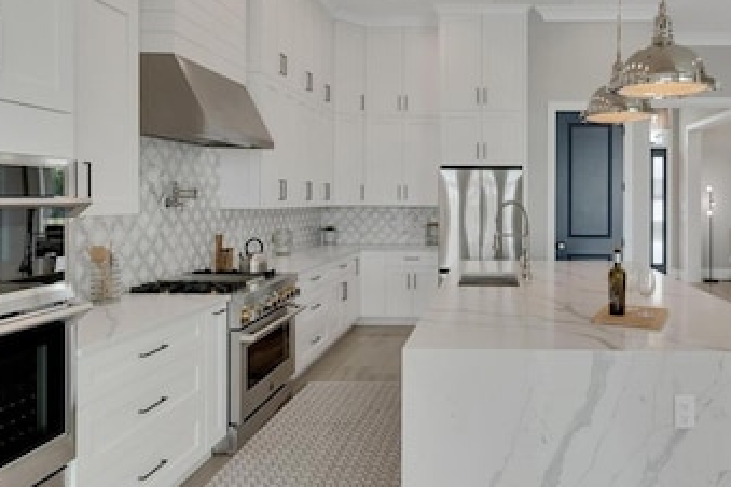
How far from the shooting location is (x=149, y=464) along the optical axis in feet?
8.89

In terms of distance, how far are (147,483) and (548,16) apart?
16.2ft

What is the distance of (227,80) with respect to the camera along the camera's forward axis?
373 centimetres

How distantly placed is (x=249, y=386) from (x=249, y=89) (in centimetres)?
204

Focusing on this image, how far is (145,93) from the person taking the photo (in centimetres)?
321

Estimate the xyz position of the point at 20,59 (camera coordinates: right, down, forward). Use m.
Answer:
(-0.98, -0.55, 1.91)

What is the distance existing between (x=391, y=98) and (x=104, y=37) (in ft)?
11.9

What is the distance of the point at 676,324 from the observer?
6.59ft

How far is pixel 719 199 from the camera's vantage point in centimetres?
879

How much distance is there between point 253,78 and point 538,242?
9.87ft

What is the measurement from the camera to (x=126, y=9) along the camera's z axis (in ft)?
9.22

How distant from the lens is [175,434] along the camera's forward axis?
2.90m

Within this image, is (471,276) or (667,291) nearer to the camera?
(667,291)

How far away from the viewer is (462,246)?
5434 mm

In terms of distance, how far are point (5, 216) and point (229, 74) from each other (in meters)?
2.13

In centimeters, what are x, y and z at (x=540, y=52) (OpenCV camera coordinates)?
(176, -193, 542)

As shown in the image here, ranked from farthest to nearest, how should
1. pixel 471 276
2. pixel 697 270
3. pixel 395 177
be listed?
pixel 697 270 → pixel 395 177 → pixel 471 276

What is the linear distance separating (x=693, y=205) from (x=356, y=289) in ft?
19.2

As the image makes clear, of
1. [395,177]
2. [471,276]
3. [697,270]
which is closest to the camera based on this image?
[471,276]

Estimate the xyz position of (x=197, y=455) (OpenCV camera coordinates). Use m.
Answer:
(-0.77, 1.02, 3.11)

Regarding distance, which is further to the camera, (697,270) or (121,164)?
(697,270)

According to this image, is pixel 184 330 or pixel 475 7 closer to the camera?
pixel 184 330

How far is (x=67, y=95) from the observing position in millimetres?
2103
